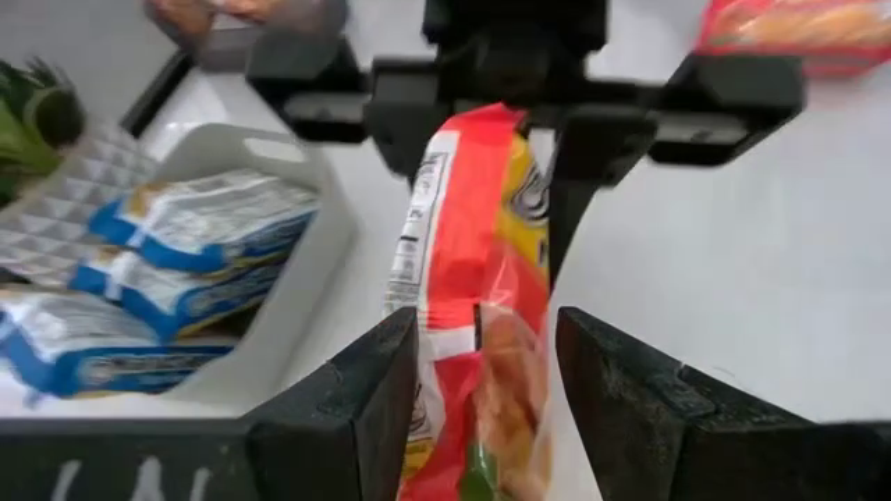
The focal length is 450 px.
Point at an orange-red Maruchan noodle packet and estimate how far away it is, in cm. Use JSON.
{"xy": [471, 251], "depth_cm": 11.1}
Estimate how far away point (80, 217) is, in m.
0.306
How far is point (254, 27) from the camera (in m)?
0.483
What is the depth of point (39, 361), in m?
0.218
